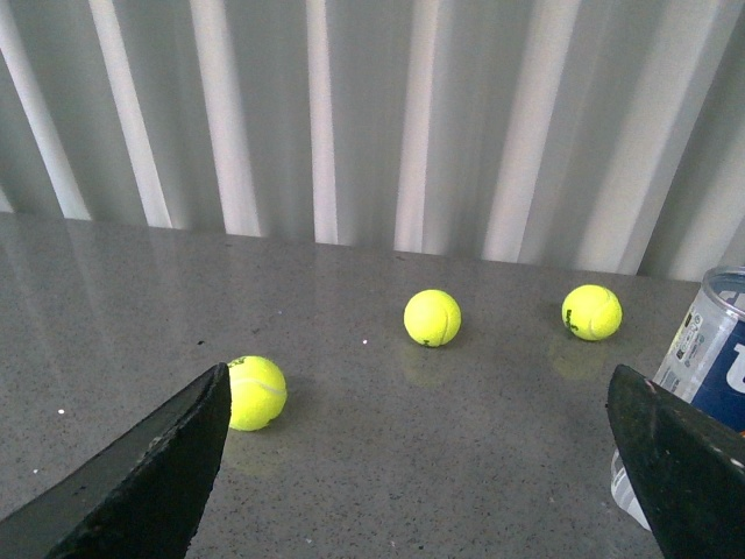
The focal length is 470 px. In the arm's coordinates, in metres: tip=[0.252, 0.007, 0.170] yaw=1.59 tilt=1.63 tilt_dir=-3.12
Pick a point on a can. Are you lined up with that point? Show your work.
Can: at (703, 362)
Spot straight below the gripper: below the picture
Offset right in the picture ~ 0.209 m
Offset up in the picture ~ 0.161 m
Picture right, in the arm's axes = (cos(yaw), sin(yaw)) = (cos(1.59), sin(1.59)) = (-0.019, 1.000)
Picture up, in the arm's axes = (-sin(yaw), cos(yaw)) = (-1.000, -0.019)
Move = offset right * picture right + offset up * picture up = 0.209 * (-0.019, 1.000) + 0.161 * (-1.000, -0.019) = (-0.165, 0.206) m
Target = tip + move = (0.252, 0.007) + (-0.165, 0.206) = (0.087, 0.213) m
Distance to move = sqrt((-0.165)**2 + 0.206**2) = 0.264 m
Lined up (within 0.02 m)? 0.264 >= 0.02, so no
